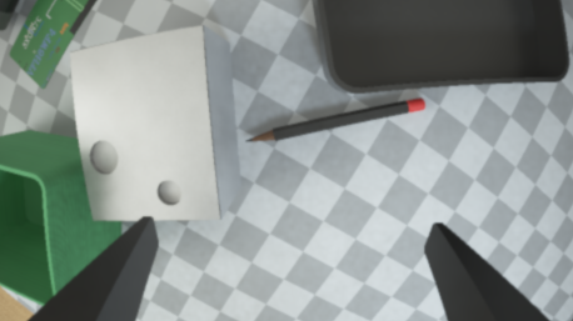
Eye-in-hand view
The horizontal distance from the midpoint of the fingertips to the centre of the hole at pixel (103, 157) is 3.9 inches.
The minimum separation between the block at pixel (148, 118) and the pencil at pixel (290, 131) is 0.2 inches.
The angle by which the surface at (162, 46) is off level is 0 deg.
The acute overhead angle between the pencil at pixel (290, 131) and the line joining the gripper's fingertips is 15 deg.
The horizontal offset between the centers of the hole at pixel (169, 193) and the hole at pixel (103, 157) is 1.6 inches.
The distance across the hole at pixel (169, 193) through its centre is 0.5 inches.
